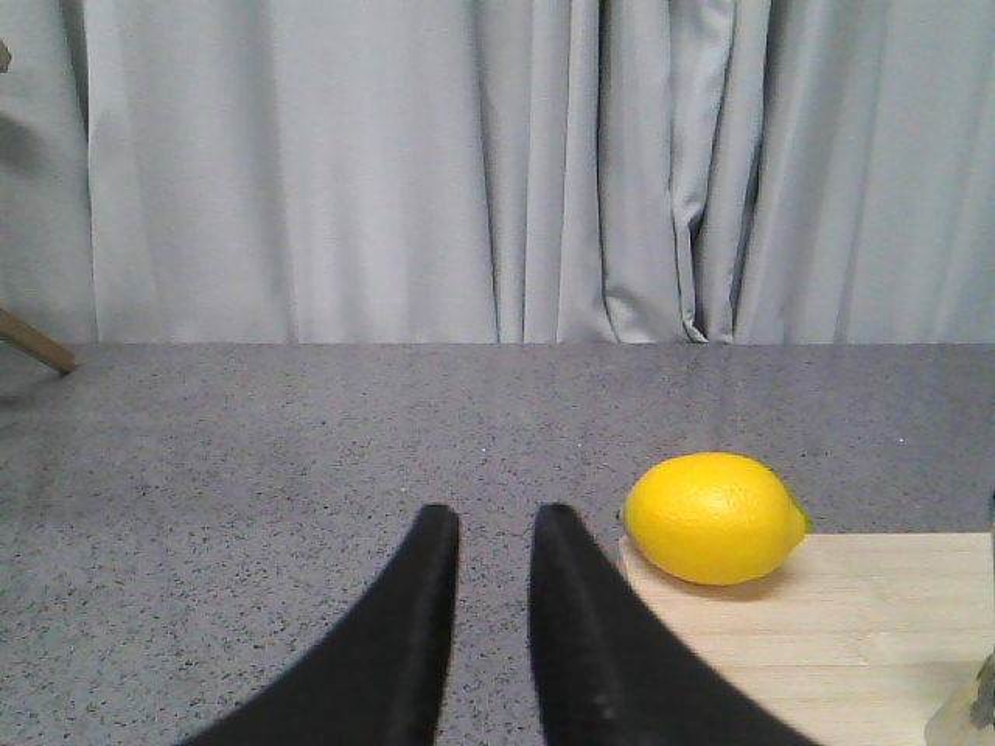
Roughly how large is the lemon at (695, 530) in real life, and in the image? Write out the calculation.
Actual size ≈ 7.7 cm
Endpoints: (651, 560), (776, 476)
Apparent size = √((776 − 651)² + (560 − 476)²) = 151 px
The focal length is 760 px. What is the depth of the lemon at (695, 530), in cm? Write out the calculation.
Depth = focal length × actual size ÷ apparent size = 760 × 7.7 ÷ 151 = 38.8 cm
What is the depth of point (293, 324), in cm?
74.6
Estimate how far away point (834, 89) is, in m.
0.677
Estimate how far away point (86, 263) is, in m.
0.703
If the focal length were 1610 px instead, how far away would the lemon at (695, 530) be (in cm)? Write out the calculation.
Depth = focal length × actual size ÷ apparent size = 1610 × 7.7 ÷ 151 = 82.1 cm
